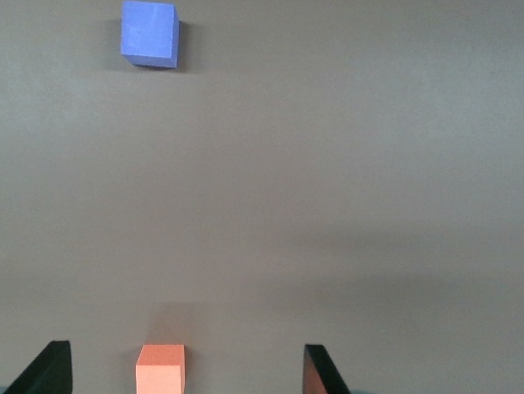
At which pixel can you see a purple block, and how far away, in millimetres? (150, 33), 459 mm
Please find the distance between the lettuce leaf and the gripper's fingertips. Not in view.
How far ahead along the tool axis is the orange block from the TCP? 343 mm.
